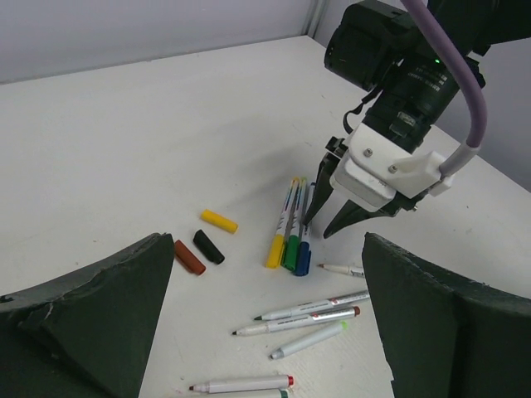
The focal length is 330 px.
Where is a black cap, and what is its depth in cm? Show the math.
Pixel: (203, 244)
Edge pixels: (195, 233), (219, 263)
Apparent size = √((219 - 195)² + (263 - 233)²) = 38 px
Physical size ≈ 4.0 cm
Depth = focal length · physical size / apparent size = 330 · 4.0 / 38 = 34.7 cm
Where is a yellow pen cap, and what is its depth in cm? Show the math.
Pixel: (209, 215)
Edge pixels: (201, 213), (237, 229)
Apparent size = √((237 - 201)² + (229 - 213)²) = 39 px
Physical size ≈ 4.4 cm
Depth = focal length · physical size / apparent size = 330 · 4.4 / 39 = 37.2 cm
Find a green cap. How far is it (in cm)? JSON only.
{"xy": [292, 246], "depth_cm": 36.0}
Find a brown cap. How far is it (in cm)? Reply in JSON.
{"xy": [191, 261], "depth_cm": 32.2}
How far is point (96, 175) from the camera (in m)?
0.374
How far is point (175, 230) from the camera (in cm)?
35.0
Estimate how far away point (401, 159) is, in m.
0.217
